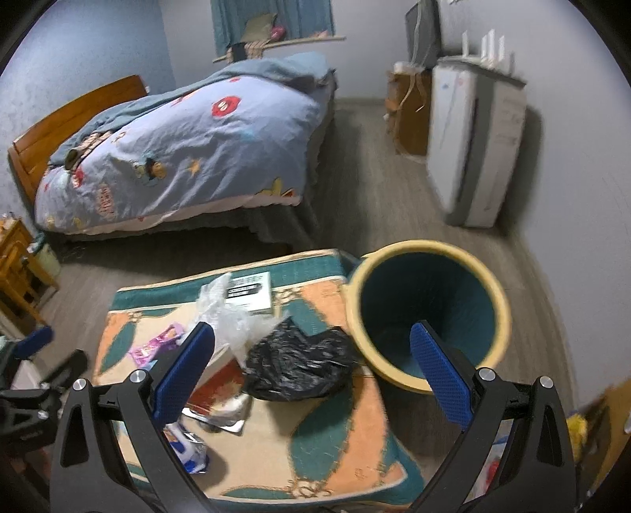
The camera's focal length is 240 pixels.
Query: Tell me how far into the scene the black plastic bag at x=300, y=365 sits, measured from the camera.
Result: 263 mm
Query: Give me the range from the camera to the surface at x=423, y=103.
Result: 987 mm
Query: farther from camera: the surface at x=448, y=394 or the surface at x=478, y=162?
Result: The surface at x=478, y=162
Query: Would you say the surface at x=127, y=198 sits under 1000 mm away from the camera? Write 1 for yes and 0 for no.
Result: 1
